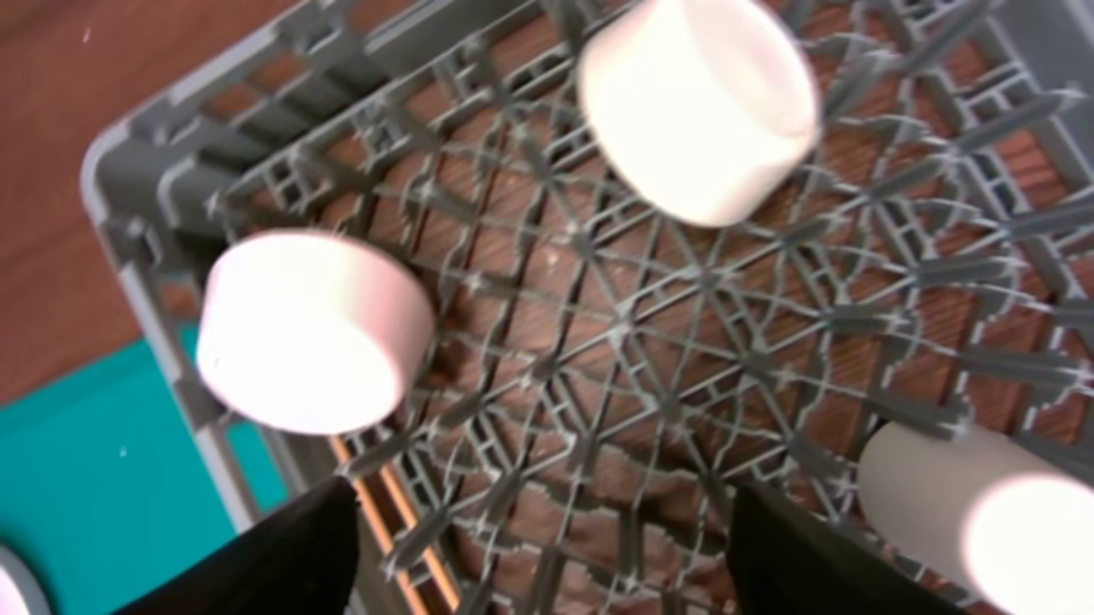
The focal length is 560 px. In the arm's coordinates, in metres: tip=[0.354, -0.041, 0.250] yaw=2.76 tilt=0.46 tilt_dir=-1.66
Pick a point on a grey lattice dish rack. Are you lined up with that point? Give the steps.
Grey lattice dish rack: at (646, 374)
Going straight down, the gripper lands at: (599, 365)
Error right in the image ≈ 0.029 m
Error up in the image ≈ -0.005 m
Image right, in the arm's axes = (cos(yaw), sin(yaw)) = (cos(2.76), sin(2.76)) = (-0.928, 0.372)
Image up, in the arm's axes = (-sin(yaw), cos(yaw)) = (-0.372, -0.928)
Move = error right * image right + error up * image up = 0.029 * (-0.928, 0.372) + (-0.005) * (-0.372, -0.928) = (-0.025, 0.015) m
New position = tip + move = (0.354, -0.041) + (-0.025, 0.015) = (0.329, -0.026) m
Distance to move = sqrt((-0.025)^2 + 0.015^2) = 0.029 m
Lined up (within 0.02 m)? 0.029 >= 0.02, so no
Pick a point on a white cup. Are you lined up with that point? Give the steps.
White cup: at (696, 87)
Going straight down, the gripper lands at: (599, 365)
Error right in the image ≈ 0.042 m
Error up in the image ≈ 0.124 m
Image right, in the arm's axes = (cos(yaw), sin(yaw)) = (cos(2.76), sin(2.76)) = (-0.928, 0.372)
Image up, in the arm's axes = (-sin(yaw), cos(yaw)) = (-0.372, -0.928)
Move = error right * image right + error up * image up = 0.042 * (-0.928, 0.372) + 0.124 * (-0.372, -0.928) = (-0.085, -0.099) m
New position = tip + move = (0.354, -0.041) + (-0.085, -0.099) = (0.269, -0.140) m
Distance to move = sqrt((-0.085)^2 + (-0.099)^2) = 0.130 m
Lined up (within 0.02 m)? 0.130 >= 0.02, so no
